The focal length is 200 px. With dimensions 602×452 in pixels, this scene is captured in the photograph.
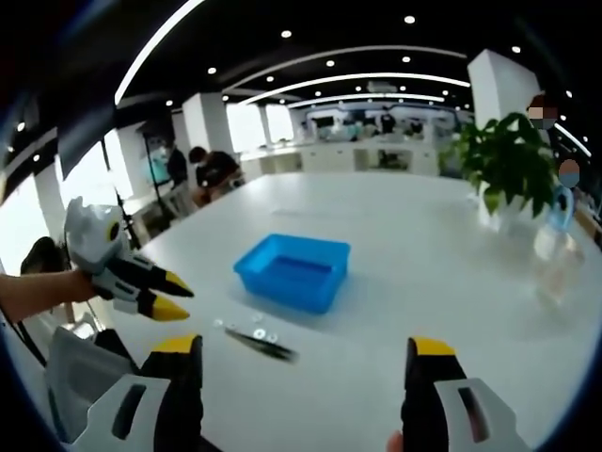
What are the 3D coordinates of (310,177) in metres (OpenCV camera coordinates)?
(0.038, -0.322, 0.990)

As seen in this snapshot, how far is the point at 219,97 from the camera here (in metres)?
3.07

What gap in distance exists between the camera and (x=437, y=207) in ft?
1.72

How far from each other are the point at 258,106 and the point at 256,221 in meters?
5.26

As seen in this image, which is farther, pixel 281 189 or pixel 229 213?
pixel 281 189

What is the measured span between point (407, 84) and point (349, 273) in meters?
5.21

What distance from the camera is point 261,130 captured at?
4.78m

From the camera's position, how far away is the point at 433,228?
43.0 centimetres

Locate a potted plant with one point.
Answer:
(508, 159)

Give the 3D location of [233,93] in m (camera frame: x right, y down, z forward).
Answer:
(-1.556, -3.277, 3.388)

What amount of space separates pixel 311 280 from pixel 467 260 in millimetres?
325

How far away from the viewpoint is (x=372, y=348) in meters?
0.22

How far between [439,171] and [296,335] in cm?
241.1

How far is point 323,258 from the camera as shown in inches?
14.35

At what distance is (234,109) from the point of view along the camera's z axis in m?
3.98

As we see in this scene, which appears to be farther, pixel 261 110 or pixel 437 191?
pixel 261 110

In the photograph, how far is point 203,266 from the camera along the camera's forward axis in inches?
17.04

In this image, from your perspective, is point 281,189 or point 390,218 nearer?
point 390,218

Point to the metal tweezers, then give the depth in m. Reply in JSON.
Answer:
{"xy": [262, 345], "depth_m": 0.247}
